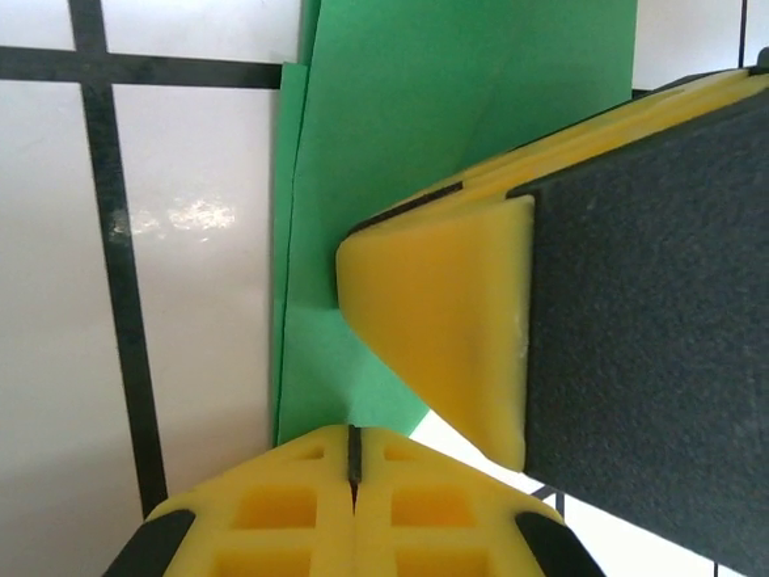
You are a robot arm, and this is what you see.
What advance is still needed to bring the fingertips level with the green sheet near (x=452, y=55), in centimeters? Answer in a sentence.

Along where the gripper points, the separation between its tips and the green sheet near (x=452, y=55) is 4.0 centimeters.

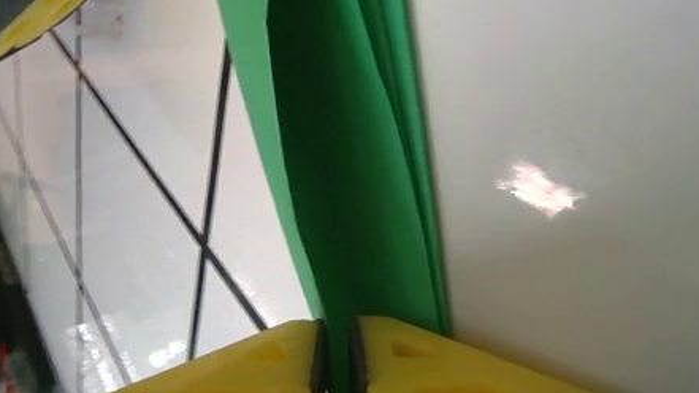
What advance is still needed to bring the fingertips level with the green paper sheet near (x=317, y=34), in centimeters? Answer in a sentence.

Along where the gripper points, the separation between its tips and the green paper sheet near (x=317, y=34) is 2.5 centimeters.

